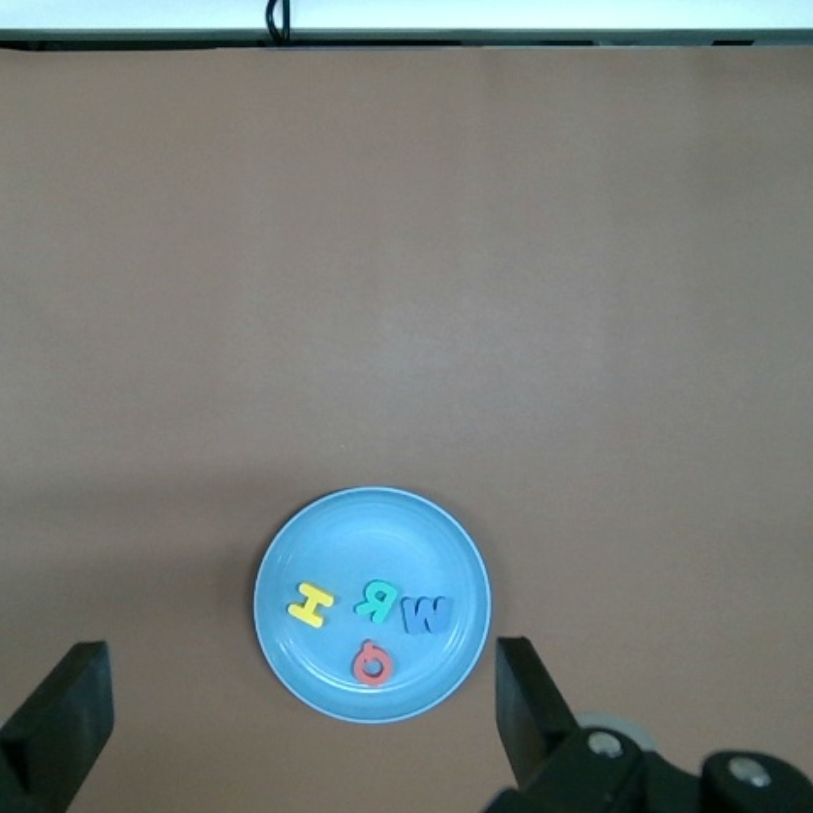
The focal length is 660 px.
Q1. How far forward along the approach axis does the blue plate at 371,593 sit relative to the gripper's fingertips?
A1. Looks like 382 mm.

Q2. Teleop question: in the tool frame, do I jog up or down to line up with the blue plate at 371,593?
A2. You'd move down.

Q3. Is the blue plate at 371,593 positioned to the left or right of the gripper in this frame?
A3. The answer is right.

